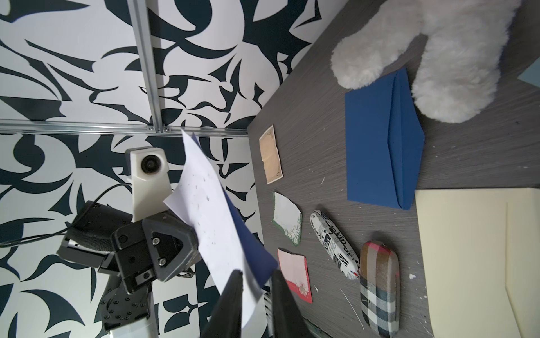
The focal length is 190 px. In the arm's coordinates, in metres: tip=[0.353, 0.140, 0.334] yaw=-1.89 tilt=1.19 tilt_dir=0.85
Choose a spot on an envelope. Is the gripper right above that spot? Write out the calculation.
Envelope: pixel (383, 129)
Where the gripper would land: (512, 210)
Gap right in the image ~ -0.151 m
Gap up in the image ~ 0.101 m
Image right, in the arm's axes = (cos(yaw), sin(yaw)) = (cos(-1.89), sin(-1.89)) = (-0.314, -0.949)
Image up, in the arm's axes = (-sin(yaw), cos(yaw)) = (0.949, -0.314)
Move = gap right * image right + gap up * image up = -0.151 * (-0.314, -0.949) + 0.101 * (0.949, -0.314) = (0.143, 0.112) m
New position = tip + move = (0.353, 0.140) + (0.143, 0.112) = (0.496, 0.252) m
Distance to move = sqrt(0.143**2 + 0.112**2) = 0.182 m
Lined up (within 0.02 m)? 0.182 >= 0.02, so no
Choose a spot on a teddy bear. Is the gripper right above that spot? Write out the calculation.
Teddy bear: pixel (464, 27)
Where the gripper would land: (512, 210)
Gap right in the image ~ -0.025 m
Gap up in the image ~ 0.182 m
Image right, in the arm's axes = (cos(yaw), sin(yaw)) = (cos(-1.89), sin(-1.89)) = (-0.314, -0.949)
Image up, in the arm's axes = (-sin(yaw), cos(yaw)) = (0.949, -0.314)
Move = gap right * image right + gap up * image up = -0.025 * (-0.314, -0.949) + 0.182 * (0.949, -0.314) = (0.181, -0.033) m
New position = tip + move = (0.353, 0.140) + (0.181, -0.033) = (0.534, 0.107) m
Distance to move = sqrt(0.181**2 + (-0.033)**2) = 0.184 m
Lined up (within 0.02 m)? 0.184 >= 0.02, so no
